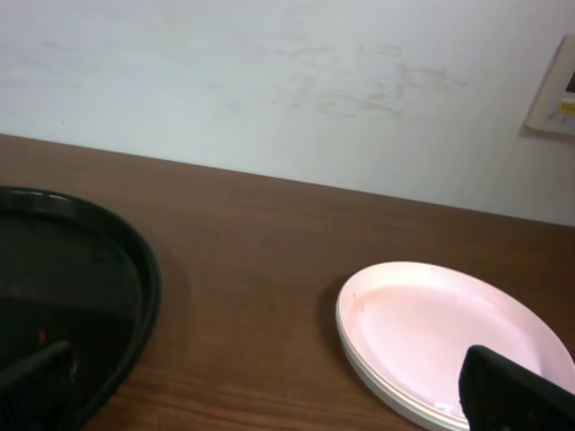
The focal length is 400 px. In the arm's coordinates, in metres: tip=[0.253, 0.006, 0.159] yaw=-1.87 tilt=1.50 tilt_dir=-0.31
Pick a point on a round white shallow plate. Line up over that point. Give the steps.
Round white shallow plate: pixel (420, 311)
Going straight down, the gripper lands: below the picture
Error right in the picture ≈ 0.172 m
Error up in the picture ≈ 0.228 m
Picture right, in the arm's axes = (cos(yaw), sin(yaw)) = (cos(-1.87), sin(-1.87)) = (-0.295, -0.956)
Picture up, in the arm's axes = (-sin(yaw), cos(yaw)) = (0.956, -0.295)
Move = error right × picture right + error up × picture up = 0.172 × (-0.295, -0.956) + 0.228 × (0.956, -0.295) = (0.167, -0.232) m
New position = tip + move = (0.253, 0.006) + (0.167, -0.232) = (0.420, -0.226) m
Distance to move = √(0.167² + (-0.232)²) = 0.286 m
Lined up before moving (within 0.02 m)? 0.286 ≥ 0.02, so no
